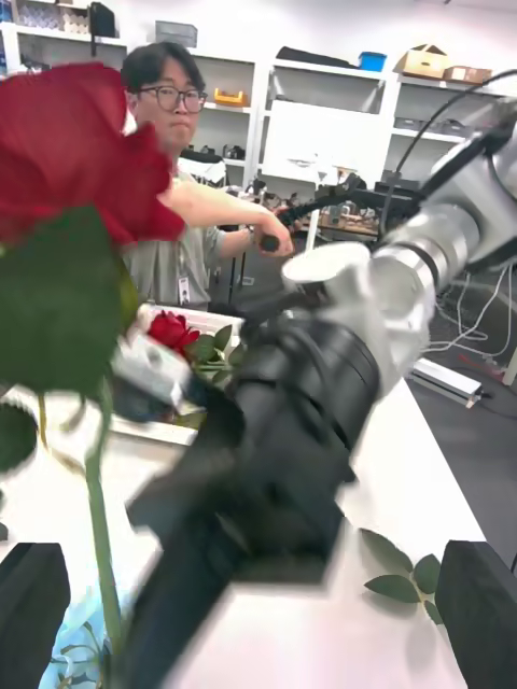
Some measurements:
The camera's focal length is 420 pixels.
Which is the closer of the two, point (234, 40) or point (156, 429)?
=> point (156, 429)
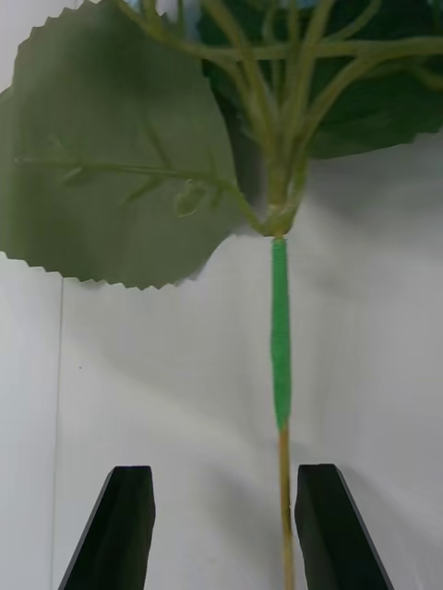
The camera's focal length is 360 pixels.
Which is the closer of the two, point (52, 296) or the stem at (280, 350)?
=> the stem at (280, 350)
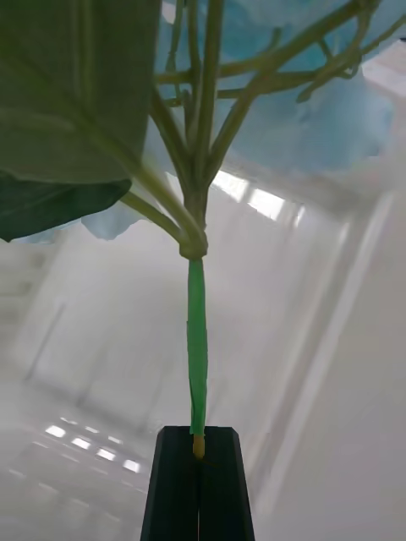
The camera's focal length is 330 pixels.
Which is the closer of the two, point (98, 471) or point (372, 134)?
=> point (98, 471)
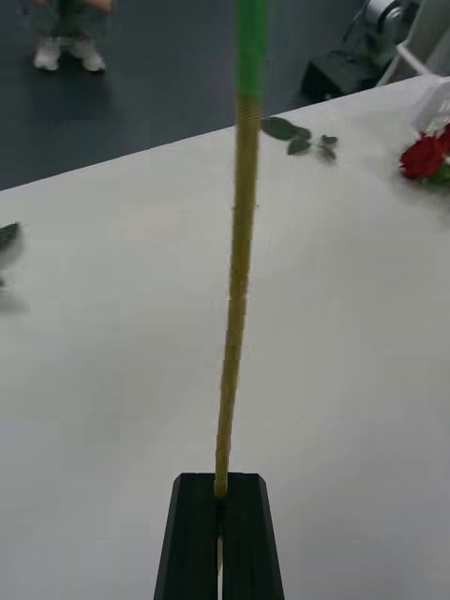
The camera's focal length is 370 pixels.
Which is the closer of the two, point (40, 483) or point (200, 318)?
=> point (40, 483)
